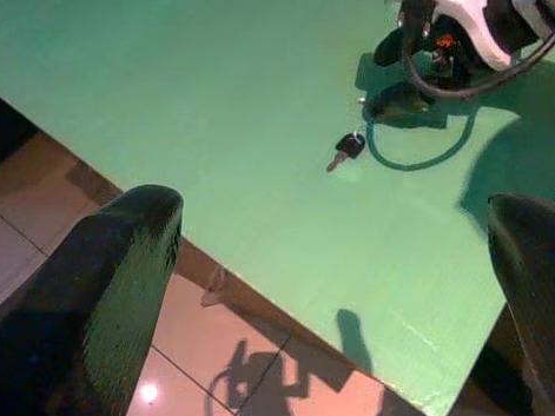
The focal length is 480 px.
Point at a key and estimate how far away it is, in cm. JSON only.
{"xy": [351, 145], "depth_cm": 39.0}
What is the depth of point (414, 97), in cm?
36.9
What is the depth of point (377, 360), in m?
0.30
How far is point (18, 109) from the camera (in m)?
0.44
